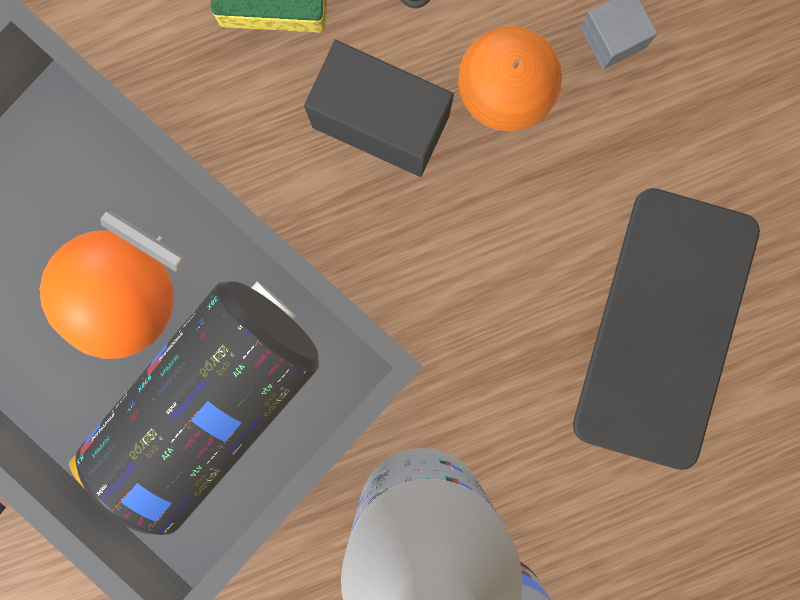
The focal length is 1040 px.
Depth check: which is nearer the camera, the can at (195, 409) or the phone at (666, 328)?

The can

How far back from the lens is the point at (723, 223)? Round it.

62 cm

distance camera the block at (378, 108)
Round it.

57 cm

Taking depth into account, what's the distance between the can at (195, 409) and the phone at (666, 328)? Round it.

29 cm

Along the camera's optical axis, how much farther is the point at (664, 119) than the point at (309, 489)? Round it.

8 cm

